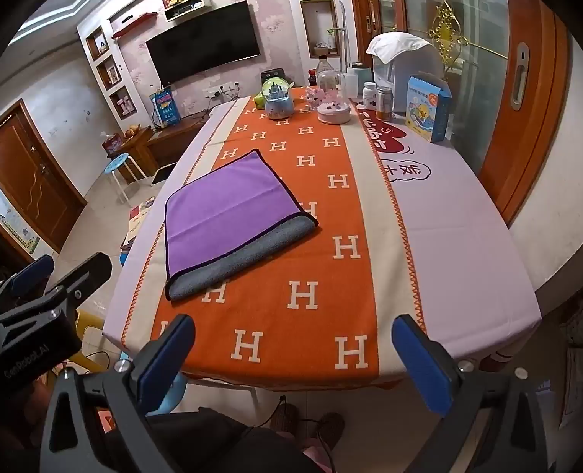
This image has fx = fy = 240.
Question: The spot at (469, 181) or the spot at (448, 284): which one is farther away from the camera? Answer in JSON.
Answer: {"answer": "spot at (469, 181)"}

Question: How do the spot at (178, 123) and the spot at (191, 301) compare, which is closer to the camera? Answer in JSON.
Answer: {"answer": "spot at (191, 301)"}

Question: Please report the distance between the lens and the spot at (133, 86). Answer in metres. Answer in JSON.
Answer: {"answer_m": 1.761}

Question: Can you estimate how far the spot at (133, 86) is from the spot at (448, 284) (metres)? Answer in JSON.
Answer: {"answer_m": 3.044}

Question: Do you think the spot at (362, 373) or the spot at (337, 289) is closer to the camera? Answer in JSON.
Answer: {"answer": "spot at (362, 373)"}

